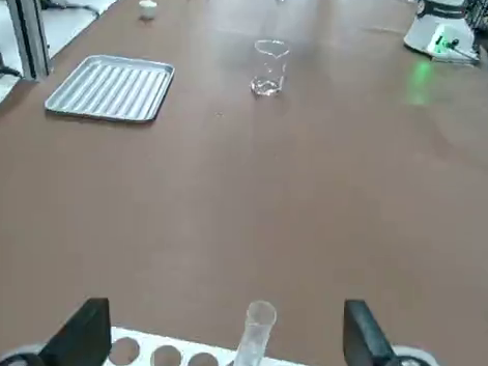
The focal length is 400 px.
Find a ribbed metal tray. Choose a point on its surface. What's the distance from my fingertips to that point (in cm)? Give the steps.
Where the fingertips would meet: pixel (229, 305), depth ≈ 15.6 cm
Ribbed metal tray: pixel (116, 88), depth ≈ 80.7 cm
Forward = object depth − fingertip depth = 80.7 − 15.6 = 65.1 cm
Right of the fingertips ≈ -26.1 cm
Down from the fingertips ≈ -22.4 cm
Distance = √(forward² + right² + down²) = √(65.1² + (-26.1)² + (-22.4)²) = 73.6 cm
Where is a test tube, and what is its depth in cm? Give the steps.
Position in the image: (261, 313)
Opposite edges: (241, 342), (265, 350)
Size in the image = √((265 − 241)² + (350 − 342)²) = 25 px
Real size ≈ 1.7 cm
Depth = focal length × real size / size in the image = 400 × 1.7 / 25 = 27.2 cm
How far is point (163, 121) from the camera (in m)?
0.739
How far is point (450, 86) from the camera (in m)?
1.047
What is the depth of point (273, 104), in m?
0.847
